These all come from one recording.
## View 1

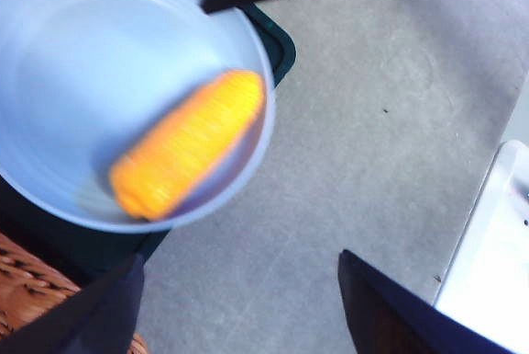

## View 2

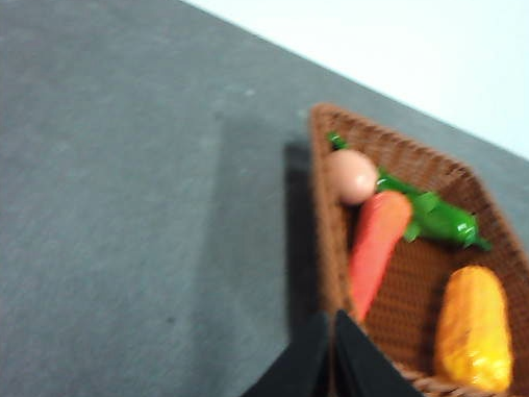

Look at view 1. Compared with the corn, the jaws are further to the right in the image.
